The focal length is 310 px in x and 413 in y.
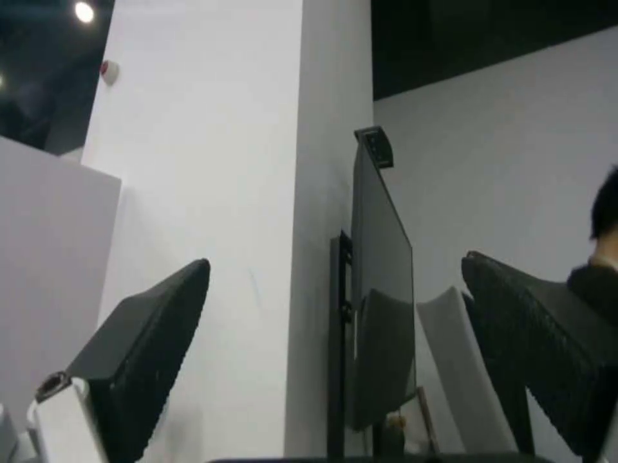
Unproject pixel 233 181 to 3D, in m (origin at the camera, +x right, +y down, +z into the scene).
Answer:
(-0.250, -0.126, 1.030)

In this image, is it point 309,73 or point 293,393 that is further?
point 309,73

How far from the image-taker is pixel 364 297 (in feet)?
2.412

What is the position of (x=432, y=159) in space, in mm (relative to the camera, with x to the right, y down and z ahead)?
(1061, -468, 2688)

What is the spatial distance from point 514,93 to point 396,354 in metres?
2.292

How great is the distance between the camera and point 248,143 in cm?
103.7

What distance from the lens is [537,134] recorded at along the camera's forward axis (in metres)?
2.356

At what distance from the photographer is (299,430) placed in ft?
2.775

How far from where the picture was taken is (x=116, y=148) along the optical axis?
1366 mm

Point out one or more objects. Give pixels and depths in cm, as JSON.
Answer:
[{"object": "wall", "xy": [312, 260], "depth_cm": 98.8}]

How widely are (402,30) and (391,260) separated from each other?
2.424 m

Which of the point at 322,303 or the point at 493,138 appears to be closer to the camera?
the point at 322,303

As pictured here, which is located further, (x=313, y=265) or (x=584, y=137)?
(x=584, y=137)

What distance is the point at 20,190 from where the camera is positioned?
3.460 ft

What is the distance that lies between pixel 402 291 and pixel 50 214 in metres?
1.277

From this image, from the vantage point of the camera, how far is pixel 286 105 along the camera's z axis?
100.3 cm

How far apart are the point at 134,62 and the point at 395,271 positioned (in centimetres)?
137.0

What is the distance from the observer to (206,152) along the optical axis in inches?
43.86
